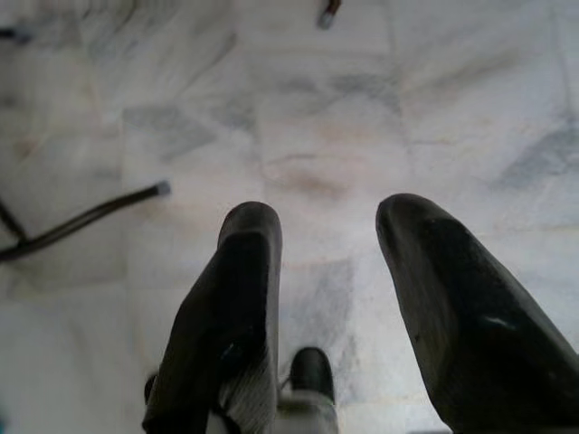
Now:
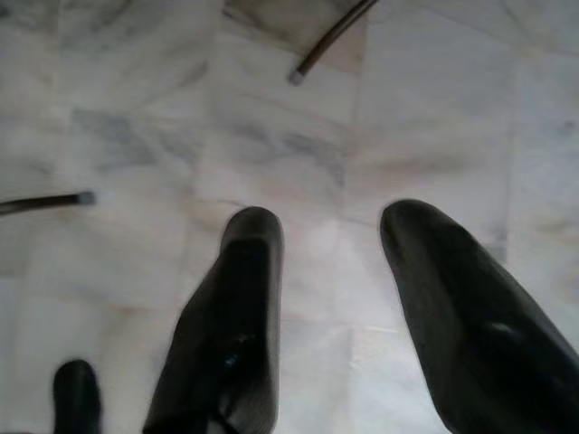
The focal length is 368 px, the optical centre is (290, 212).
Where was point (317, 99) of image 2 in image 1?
[351, 37]
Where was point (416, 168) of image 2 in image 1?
[468, 78]
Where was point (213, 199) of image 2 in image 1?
[280, 157]
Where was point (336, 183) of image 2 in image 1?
[394, 112]
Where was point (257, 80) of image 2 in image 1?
[287, 34]
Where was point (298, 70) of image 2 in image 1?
[327, 11]
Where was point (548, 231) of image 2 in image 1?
out of view
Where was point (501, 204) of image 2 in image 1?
[564, 91]
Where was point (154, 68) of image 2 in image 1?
[184, 51]
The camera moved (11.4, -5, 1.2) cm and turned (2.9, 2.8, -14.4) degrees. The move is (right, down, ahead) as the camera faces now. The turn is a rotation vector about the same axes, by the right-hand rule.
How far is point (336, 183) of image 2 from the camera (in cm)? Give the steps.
Match in image 1: (394, 112)
Lens distortion: small
Without the rotation = (394, 112) rotated by (-2.9, -2.8, 14.4) degrees = (393, 159)
Parallax in x = 393 - 336 = 57 px
Pixels from centre = 393 - 290 = 103 px
Depth = (focal length * move right - pixels from centre * move ahead) / parallax = (368 * 11.4 - 103 * 1.2) / 57 = (4195.2 - 123.6) / 57 = 4071.6 / 57 = 71.4 cm
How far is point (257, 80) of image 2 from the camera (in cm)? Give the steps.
Match in image 1: (287, 34)
Lens distortion: small
Without the rotation = (287, 34) rotated by (-2.9, -2.8, 14.4) degrees = (311, 59)
Parallax in x = 311 - 257 = 54 px
Pixels from centre = 311 - 290 = 21 px
Depth = (focal length * move right - pixels from centre * move ahead) / parallax = (368 * 11.4 - 21 * 1.2) / 54 = (4195.2 - 25.2) / 54 = 4170 / 54 = 77.2 cm
